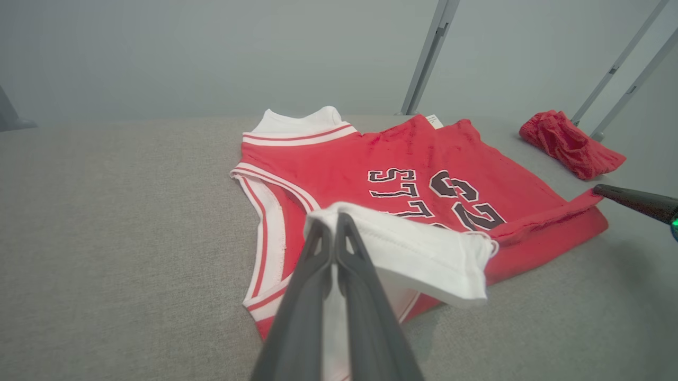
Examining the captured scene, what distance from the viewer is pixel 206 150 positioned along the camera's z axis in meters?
0.295

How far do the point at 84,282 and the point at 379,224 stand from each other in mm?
199

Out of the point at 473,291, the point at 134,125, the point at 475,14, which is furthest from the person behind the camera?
the point at 475,14

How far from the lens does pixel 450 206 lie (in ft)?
0.917

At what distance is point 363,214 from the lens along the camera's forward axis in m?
0.115

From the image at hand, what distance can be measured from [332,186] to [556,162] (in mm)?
433

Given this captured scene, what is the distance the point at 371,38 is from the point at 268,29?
0.825 feet

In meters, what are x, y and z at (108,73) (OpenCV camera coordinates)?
(-0.459, -0.259, 0.498)

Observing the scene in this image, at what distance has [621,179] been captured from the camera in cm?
47.1

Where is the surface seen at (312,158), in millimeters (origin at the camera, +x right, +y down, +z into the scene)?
(-29, -51, 302)

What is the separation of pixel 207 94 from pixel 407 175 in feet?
1.724

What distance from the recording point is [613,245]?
308mm

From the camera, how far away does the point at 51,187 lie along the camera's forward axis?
0.725 feet

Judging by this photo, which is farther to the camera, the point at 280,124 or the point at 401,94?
the point at 401,94

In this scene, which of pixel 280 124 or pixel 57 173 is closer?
pixel 57 173

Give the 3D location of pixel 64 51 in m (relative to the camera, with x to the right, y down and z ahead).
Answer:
(-0.506, -0.281, 0.448)

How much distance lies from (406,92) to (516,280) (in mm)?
685

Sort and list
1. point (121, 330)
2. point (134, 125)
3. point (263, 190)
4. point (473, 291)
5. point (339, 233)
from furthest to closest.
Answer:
point (134, 125), point (263, 190), point (121, 330), point (473, 291), point (339, 233)

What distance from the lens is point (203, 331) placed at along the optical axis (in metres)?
0.161

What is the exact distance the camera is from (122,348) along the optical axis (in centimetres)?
14.6

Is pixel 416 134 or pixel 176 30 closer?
pixel 416 134

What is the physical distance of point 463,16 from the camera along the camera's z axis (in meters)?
0.684

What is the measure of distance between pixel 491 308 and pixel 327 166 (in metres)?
0.208
